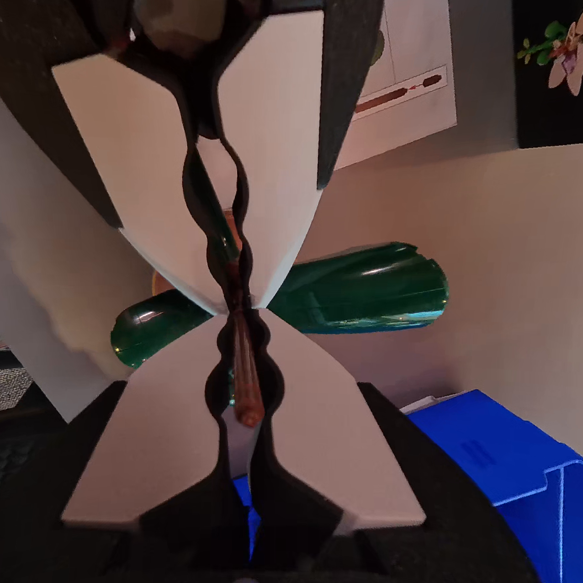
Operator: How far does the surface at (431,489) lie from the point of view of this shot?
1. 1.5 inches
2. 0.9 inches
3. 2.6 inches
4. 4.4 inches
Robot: 3. 2.6 inches
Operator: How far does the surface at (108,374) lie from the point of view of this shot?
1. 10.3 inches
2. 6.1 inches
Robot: 1. 10.3 inches
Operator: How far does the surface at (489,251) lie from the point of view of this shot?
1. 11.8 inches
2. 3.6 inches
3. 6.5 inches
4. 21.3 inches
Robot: 1. 11.8 inches
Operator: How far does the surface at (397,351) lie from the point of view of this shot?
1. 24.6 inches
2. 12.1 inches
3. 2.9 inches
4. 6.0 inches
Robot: 2. 12.1 inches
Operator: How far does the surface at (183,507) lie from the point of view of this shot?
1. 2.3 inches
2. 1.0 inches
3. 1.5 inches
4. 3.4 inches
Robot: 1. 2.3 inches
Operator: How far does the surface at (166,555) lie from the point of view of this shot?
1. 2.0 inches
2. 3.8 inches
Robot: 1. 2.0 inches
